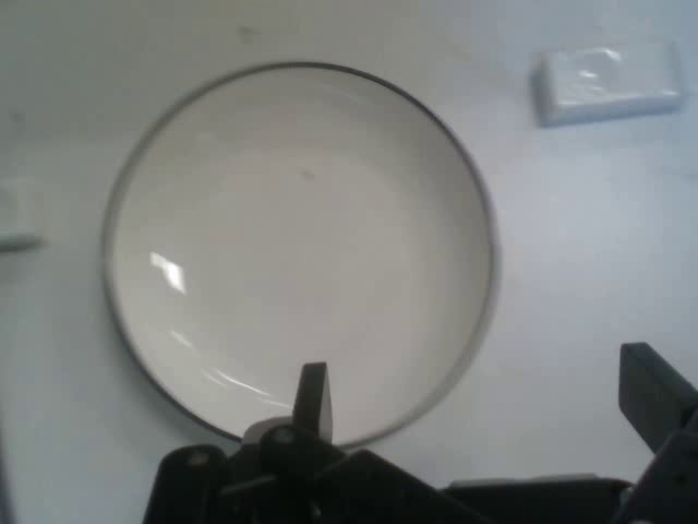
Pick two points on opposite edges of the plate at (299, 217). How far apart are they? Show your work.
Actual span ≈ 18.6 cm
Edge pixels: (105, 235), (494, 267)
Span in pixels = √((494 - 105)² + (267 - 235)²) = 390 px
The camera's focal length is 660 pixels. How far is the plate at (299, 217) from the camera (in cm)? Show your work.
Depth = focal length · actual span / span in pixels = 660 · 18.6 / 390 = 31.5 cm
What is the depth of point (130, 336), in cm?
30.2
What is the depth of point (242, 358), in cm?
32.3
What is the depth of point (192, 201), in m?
0.33
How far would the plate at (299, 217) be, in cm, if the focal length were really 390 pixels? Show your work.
Depth = focal length · actual span / span in pixels = 390 · 18.6 / 390 = 18.6 cm
